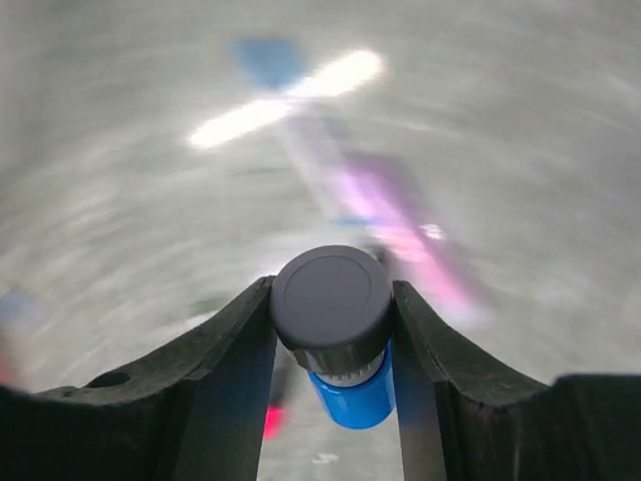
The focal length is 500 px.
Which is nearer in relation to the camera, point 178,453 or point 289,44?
point 178,453

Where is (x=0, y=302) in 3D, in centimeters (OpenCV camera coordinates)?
(-30.2, 5.9, 48.4)

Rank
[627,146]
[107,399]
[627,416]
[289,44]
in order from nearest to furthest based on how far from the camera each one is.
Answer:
[627,416], [107,399], [627,146], [289,44]

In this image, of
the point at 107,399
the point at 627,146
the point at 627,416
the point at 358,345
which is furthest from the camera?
the point at 627,146

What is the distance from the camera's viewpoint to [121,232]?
39.4 centimetres

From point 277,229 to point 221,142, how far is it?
6.9 cm

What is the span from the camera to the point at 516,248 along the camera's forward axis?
278 mm

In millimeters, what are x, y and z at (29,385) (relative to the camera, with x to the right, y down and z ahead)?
(-290, 145, 513)

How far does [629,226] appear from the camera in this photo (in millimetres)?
251

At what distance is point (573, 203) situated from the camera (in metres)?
0.26

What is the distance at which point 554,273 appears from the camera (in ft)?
0.90

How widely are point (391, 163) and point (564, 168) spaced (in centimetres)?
9.6

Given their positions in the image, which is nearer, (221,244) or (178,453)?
(178,453)

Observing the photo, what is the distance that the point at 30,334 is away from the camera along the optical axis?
0.49 metres

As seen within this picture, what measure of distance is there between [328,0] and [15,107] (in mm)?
249

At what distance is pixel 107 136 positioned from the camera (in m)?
0.37

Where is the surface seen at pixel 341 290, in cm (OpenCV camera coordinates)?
(0.6, 1.3, 12.7)

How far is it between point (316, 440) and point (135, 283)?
0.19 meters

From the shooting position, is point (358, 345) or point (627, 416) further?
point (358, 345)

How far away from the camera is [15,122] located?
0.38 meters

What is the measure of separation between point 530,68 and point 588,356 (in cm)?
17.0

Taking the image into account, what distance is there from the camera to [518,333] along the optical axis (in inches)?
11.61

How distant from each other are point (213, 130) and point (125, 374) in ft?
0.88
